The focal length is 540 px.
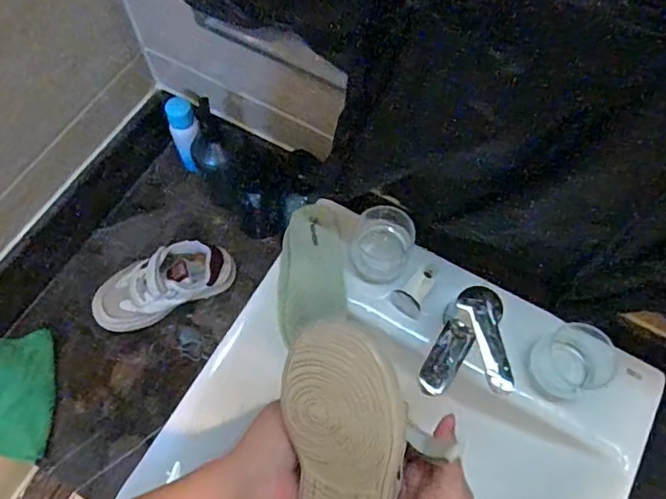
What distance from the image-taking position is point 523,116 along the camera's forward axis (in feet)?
1.943

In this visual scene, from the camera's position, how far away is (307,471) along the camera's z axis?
0.406 m

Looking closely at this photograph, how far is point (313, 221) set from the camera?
0.681 meters

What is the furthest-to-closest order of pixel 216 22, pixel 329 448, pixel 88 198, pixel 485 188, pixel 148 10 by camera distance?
pixel 88 198 > pixel 148 10 > pixel 485 188 > pixel 216 22 > pixel 329 448

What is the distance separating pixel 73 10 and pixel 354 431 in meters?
0.579

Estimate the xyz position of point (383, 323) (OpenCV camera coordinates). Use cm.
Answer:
(6.0, 8.9, 65.3)

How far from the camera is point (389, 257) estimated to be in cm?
65.5

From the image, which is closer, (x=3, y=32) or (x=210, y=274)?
(x=3, y=32)

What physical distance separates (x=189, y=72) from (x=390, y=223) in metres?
0.366

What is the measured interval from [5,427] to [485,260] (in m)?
0.641

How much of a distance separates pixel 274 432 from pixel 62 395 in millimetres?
471

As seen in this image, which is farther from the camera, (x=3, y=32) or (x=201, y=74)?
(x=201, y=74)

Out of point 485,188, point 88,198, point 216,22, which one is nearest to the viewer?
point 216,22

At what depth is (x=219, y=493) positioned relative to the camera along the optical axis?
15.18 inches

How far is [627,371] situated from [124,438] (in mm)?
629

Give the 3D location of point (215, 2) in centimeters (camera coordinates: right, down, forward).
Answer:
(-11.6, -24.3, 53.5)

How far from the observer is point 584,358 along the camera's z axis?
62.0 centimetres

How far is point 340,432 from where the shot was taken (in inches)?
15.04

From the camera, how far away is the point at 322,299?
2.195 ft

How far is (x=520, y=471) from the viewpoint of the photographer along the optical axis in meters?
0.624

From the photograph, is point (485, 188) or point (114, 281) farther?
point (114, 281)

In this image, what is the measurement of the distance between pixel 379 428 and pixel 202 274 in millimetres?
452

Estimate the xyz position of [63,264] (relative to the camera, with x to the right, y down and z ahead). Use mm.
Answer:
(-400, 23, 808)
